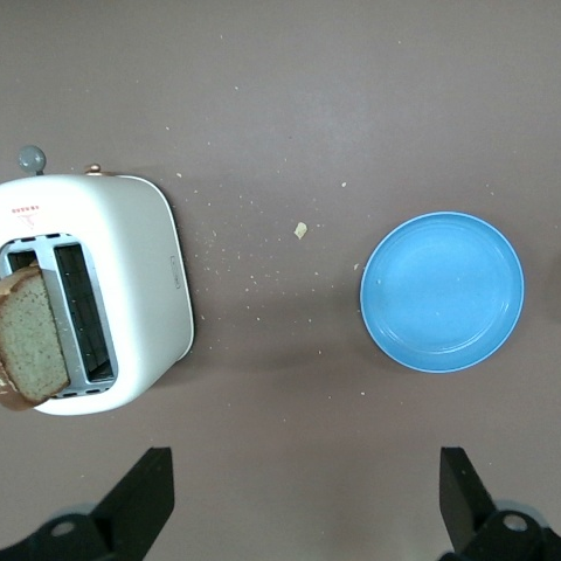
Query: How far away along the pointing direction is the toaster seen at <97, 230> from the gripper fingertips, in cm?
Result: About 23.7 centimeters along the axis.
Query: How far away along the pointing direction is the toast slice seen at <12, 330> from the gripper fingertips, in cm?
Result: About 19.0 centimeters along the axis.
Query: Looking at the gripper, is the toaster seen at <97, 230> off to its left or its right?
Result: Left, no doubt.
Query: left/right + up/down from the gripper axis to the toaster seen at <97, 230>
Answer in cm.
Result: The gripper should go 19.9 centimeters left and 9.0 centimeters up.
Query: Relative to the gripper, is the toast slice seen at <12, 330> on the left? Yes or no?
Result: Yes
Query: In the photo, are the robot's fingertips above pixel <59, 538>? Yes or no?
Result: Yes.
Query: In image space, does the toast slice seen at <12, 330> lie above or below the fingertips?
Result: The toast slice seen at <12, 330> appears above the fingertips in the image.
